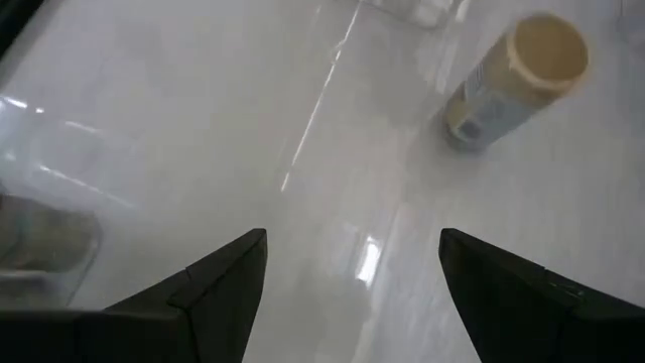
> Distance, the spot at pixel x=207, y=224 to the tan-lidded jar @ x=513, y=75? Reply in plain English.
The distance of the spot at pixel x=207, y=224 from the tan-lidded jar @ x=513, y=75 is about 25.3 cm.
> Tell me the distance from the viewpoint to the spot at pixel x=88, y=140. Reply in plain English.
Measured from the camera, the spot at pixel x=88, y=140 is 28.5 cm away.
> If you measured straight from the spot at pixel x=88, y=140 to the spot at pixel x=62, y=24 with a ruler, what would you get? Reply in plain English.
As the crow flies, the spot at pixel x=88, y=140 to the spot at pixel x=62, y=24 is 12.8 cm.
> Tell me if the spot at pixel x=207, y=224 is nearer to the camera than 10 cm. (Y/N)
N
> Looking from the camera, how much further away is the spot at pixel x=417, y=324 than the tan-lidded jar @ x=513, y=75? Reply in plain English.
From the viewpoint, the spot at pixel x=417, y=324 is farther than the tan-lidded jar @ x=513, y=75 by approximately 5.6 cm.
> Depth of the spot at pixel x=62, y=24 from the viewer? Reply in plain English.
Looking through the camera, the spot at pixel x=62, y=24 is about 31.3 cm away.
